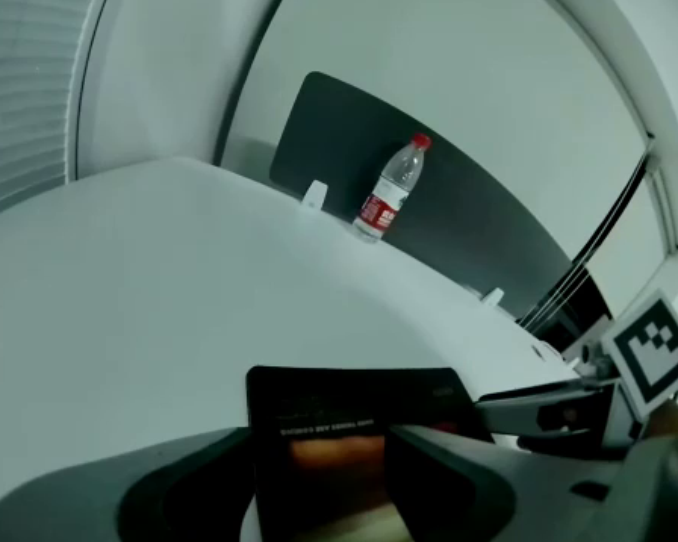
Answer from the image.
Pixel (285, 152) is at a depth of 43.6 cm.
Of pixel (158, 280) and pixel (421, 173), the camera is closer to pixel (158, 280).
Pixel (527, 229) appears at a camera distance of 47.3 cm.
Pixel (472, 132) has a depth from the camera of 54.4 cm.
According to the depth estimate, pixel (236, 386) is 12.7 cm from the camera.
